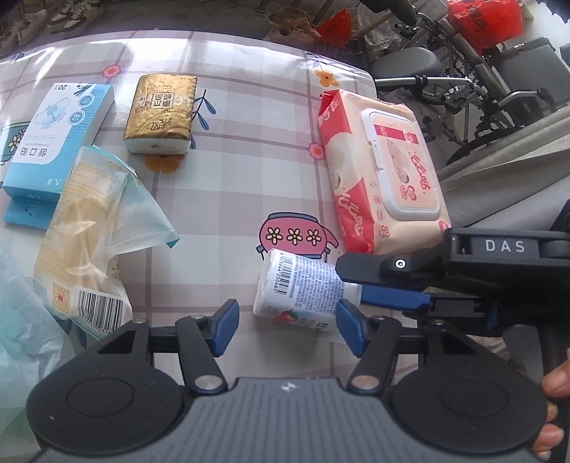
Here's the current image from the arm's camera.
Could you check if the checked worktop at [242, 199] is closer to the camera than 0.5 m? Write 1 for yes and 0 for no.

1

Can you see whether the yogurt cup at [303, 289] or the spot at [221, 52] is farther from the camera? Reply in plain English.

Checking the yogurt cup at [303, 289] against the spot at [221, 52], the farther from the camera turns out to be the spot at [221, 52].

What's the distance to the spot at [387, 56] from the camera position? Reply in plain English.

The photo places the spot at [387, 56] at a depth of 0.607 m.

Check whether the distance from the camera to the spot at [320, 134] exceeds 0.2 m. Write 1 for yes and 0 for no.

1

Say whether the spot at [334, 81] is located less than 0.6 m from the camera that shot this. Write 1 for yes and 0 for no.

1

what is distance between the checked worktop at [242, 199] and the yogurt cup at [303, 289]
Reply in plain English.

A string stretched from the checked worktop at [242, 199] to the yogurt cup at [303, 289] would measure 0.091 m.

